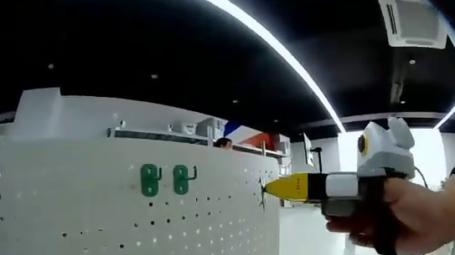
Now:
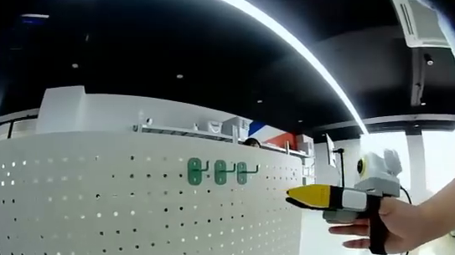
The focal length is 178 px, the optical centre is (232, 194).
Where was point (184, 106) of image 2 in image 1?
[159, 108]
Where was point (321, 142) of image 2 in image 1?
[298, 141]
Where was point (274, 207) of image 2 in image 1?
[251, 213]
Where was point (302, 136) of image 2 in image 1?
[279, 136]
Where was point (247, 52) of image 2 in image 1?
[224, 51]
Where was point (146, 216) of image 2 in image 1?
[114, 233]
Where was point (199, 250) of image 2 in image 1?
out of view
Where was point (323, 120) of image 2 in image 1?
[299, 119]
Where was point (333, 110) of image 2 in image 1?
[309, 109]
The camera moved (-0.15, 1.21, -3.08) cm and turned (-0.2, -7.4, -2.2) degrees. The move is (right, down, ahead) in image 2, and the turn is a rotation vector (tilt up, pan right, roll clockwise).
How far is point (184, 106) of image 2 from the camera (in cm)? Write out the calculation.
Match in image 1: (159, 108)
Lens distortion: too large to triangulate
Depth ~ 276.5 cm
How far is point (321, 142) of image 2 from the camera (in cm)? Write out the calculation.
Match in image 1: (298, 141)
Lens distortion: too large to triangulate
Depth ~ 500.1 cm
